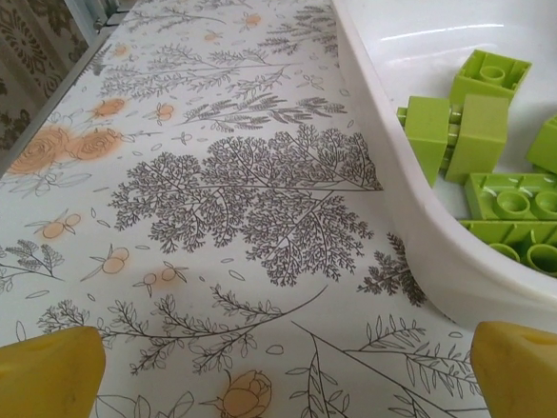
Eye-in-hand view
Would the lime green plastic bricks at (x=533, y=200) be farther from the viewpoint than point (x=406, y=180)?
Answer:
Yep.
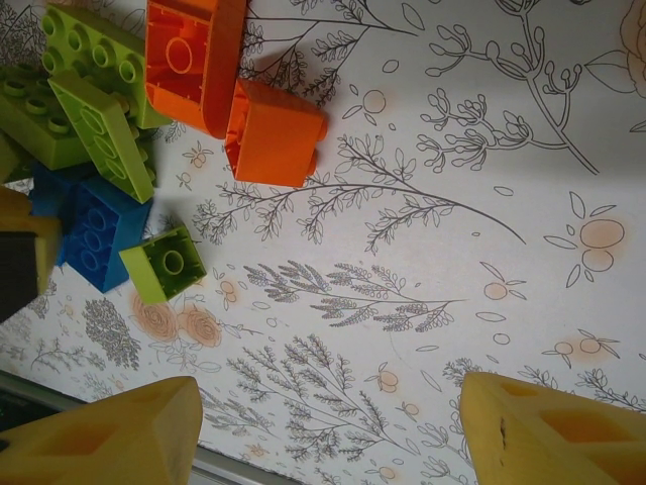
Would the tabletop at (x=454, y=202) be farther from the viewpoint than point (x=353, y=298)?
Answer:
Nope.
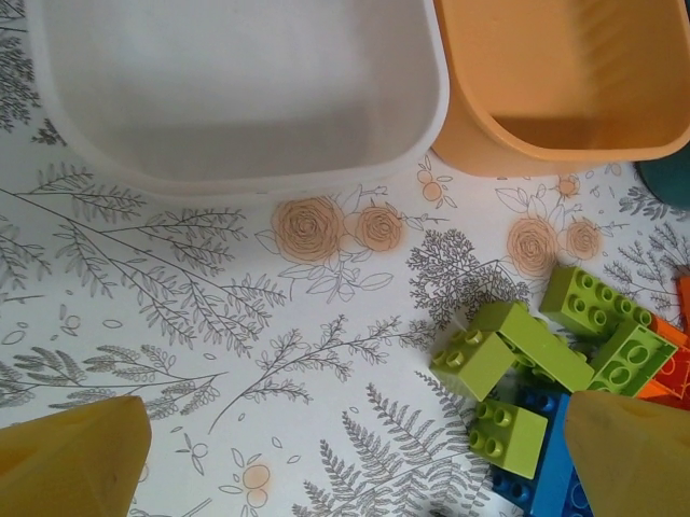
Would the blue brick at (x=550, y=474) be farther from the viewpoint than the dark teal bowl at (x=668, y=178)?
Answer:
Nope.
